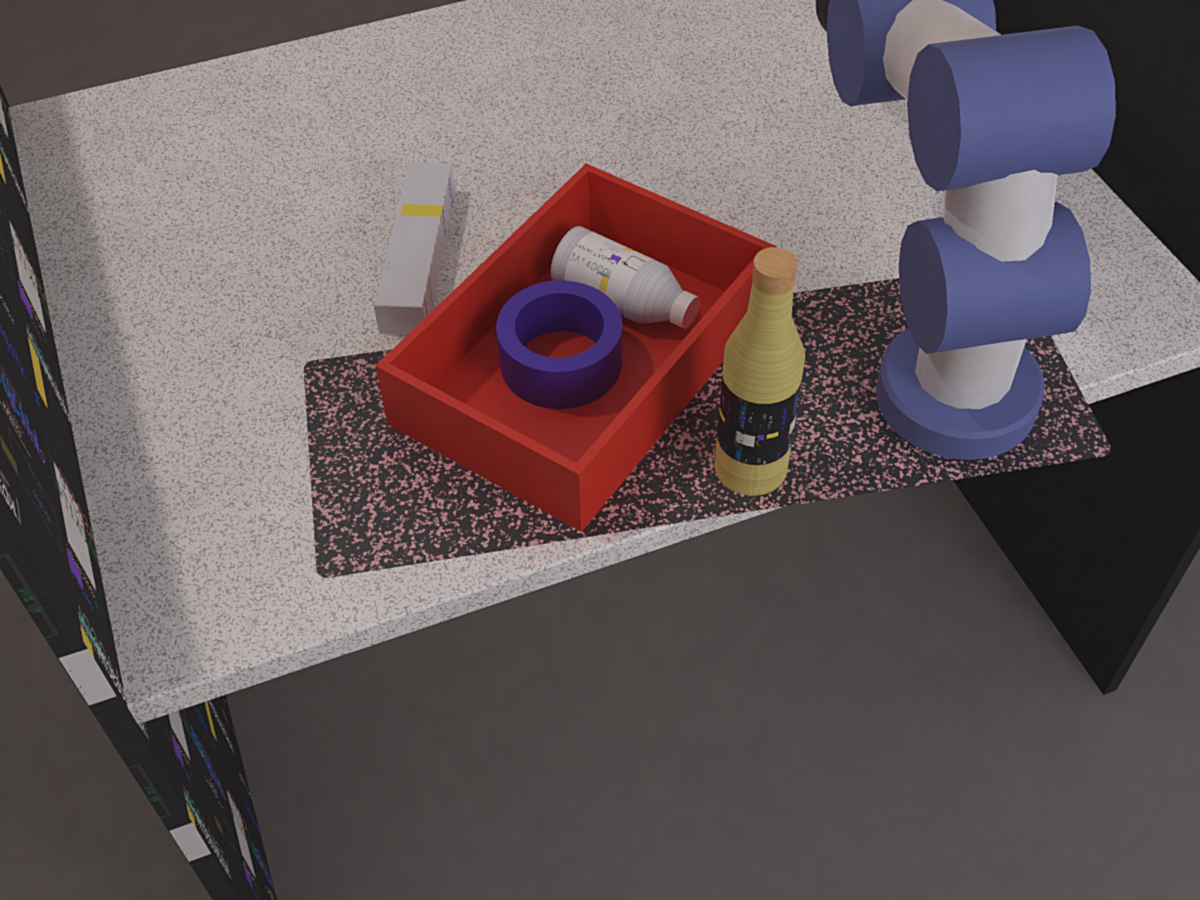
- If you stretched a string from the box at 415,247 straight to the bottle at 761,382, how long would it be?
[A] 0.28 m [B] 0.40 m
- [B]
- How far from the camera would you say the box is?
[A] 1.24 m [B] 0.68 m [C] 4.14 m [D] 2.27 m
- [A]
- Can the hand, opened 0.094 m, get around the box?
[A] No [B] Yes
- [B]
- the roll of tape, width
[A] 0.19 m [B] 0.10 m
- [B]
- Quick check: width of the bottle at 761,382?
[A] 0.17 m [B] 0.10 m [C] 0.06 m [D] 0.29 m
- [C]
